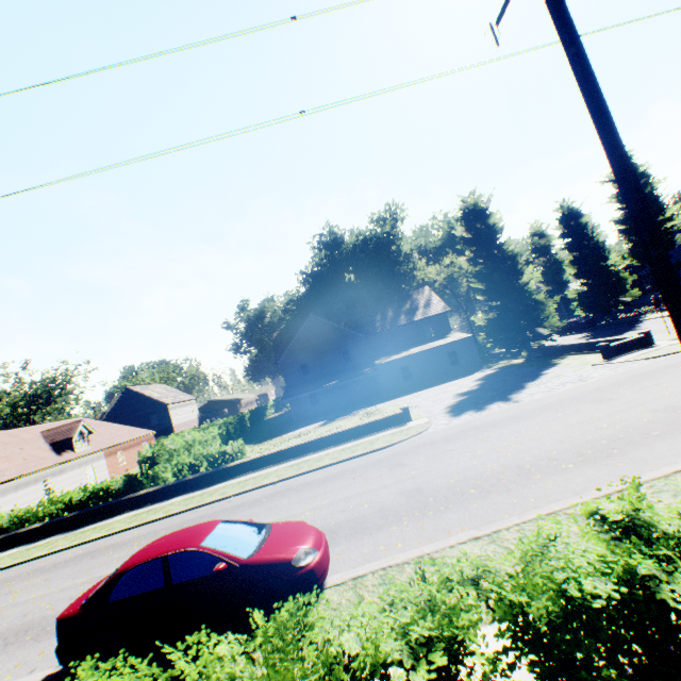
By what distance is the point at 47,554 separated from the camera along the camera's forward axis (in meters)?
14.9

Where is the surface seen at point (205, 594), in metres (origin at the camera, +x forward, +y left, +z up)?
(5.95, 2.35, -4.43)

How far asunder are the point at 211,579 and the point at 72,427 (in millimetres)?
38054

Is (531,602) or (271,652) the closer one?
(531,602)

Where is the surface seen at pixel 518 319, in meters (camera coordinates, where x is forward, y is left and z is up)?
(29.48, -15.43, 1.80)

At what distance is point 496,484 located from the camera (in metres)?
8.63

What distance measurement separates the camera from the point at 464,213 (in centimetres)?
2994

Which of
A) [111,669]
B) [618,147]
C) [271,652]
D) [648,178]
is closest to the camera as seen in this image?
[271,652]

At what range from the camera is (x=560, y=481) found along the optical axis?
7.84 m

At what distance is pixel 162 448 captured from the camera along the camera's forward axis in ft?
67.8

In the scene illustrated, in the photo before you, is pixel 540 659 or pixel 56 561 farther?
pixel 56 561

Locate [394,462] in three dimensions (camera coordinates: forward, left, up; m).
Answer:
(12.93, -2.04, -4.63)

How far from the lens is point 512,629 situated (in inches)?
105

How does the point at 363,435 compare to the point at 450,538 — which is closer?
the point at 450,538

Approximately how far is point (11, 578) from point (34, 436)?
88.1ft

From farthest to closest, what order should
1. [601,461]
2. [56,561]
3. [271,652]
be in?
[56,561], [601,461], [271,652]

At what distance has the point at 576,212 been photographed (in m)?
40.5

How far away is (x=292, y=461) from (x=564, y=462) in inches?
510

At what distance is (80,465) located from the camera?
33562mm

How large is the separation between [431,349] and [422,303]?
9.39 meters

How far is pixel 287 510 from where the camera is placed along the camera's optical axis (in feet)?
37.2

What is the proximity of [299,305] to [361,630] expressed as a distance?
53904 millimetres

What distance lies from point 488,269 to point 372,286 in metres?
19.6
